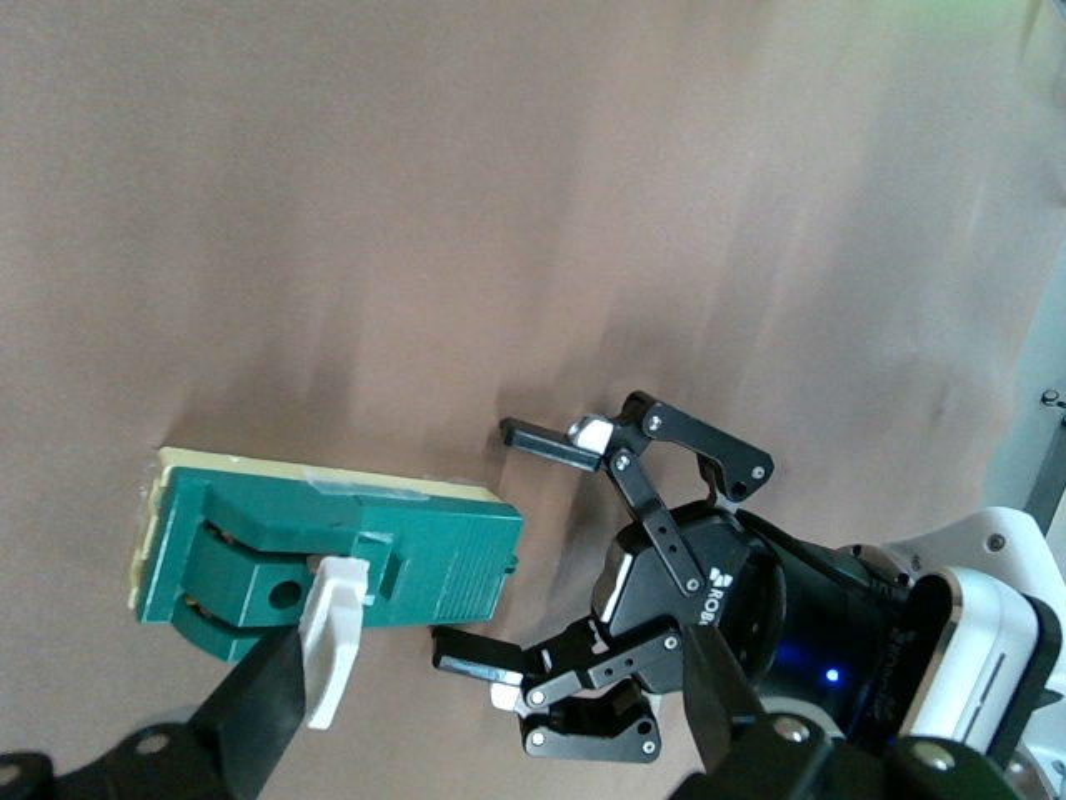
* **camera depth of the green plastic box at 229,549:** 7 inches
